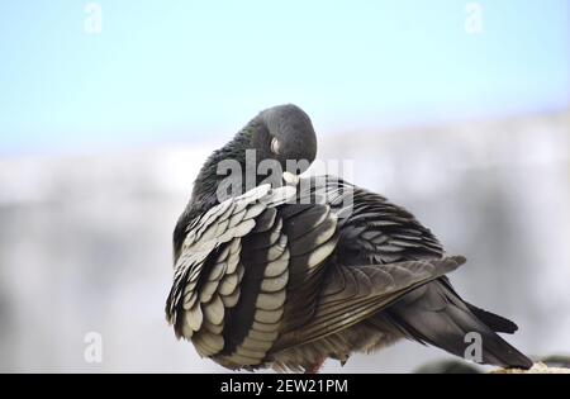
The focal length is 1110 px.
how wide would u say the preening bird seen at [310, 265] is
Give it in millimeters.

Approximately 142 millimeters.

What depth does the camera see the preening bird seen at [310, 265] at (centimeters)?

The depth is 77.1 centimeters.

